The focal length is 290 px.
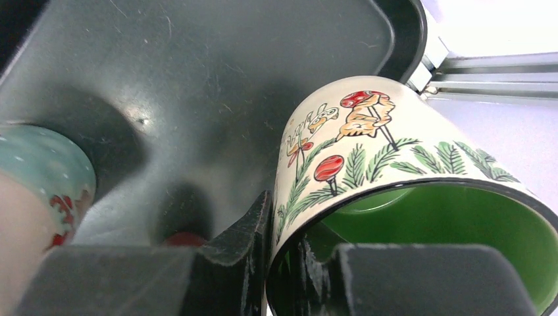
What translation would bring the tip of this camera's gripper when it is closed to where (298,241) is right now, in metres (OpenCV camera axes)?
(0.006, 0.005, -0.066)

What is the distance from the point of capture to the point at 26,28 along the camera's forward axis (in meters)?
0.164

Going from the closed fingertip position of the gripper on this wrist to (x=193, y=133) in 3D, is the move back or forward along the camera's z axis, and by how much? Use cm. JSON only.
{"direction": "forward", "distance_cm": 6.3}

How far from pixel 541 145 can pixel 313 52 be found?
18.1 cm

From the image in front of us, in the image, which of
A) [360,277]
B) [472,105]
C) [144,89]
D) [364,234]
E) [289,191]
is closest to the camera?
[360,277]

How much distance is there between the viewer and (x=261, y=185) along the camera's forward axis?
0.796 feet

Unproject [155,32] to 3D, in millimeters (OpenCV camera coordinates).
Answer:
(-83, -85, 187)

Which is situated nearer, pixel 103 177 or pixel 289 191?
pixel 289 191

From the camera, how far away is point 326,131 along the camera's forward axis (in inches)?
4.32

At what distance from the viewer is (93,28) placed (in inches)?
6.90

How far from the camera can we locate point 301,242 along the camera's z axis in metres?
0.082

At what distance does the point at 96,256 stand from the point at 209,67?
0.623 feet

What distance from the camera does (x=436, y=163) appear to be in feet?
0.262

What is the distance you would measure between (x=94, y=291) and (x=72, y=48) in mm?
199

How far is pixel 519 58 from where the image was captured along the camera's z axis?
235 millimetres

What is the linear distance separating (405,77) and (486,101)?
9.0 centimetres

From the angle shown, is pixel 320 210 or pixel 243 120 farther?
pixel 243 120

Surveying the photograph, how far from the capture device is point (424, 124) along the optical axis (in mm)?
100

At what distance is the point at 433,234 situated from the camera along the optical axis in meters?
0.136

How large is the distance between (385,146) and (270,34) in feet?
0.516

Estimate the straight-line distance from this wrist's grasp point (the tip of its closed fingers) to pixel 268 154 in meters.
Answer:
0.091

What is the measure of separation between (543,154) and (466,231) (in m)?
0.133

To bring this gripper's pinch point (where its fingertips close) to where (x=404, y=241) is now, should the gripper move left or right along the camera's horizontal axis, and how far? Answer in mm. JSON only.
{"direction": "right", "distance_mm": 63}

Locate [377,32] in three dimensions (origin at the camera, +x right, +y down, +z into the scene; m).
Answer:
(0.081, -0.109, 0.240)

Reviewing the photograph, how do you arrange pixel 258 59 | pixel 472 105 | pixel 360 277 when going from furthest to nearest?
pixel 472 105, pixel 258 59, pixel 360 277

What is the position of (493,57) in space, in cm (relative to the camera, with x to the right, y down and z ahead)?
(19.2, -9.4, 25.4)

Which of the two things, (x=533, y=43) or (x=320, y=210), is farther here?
(x=533, y=43)
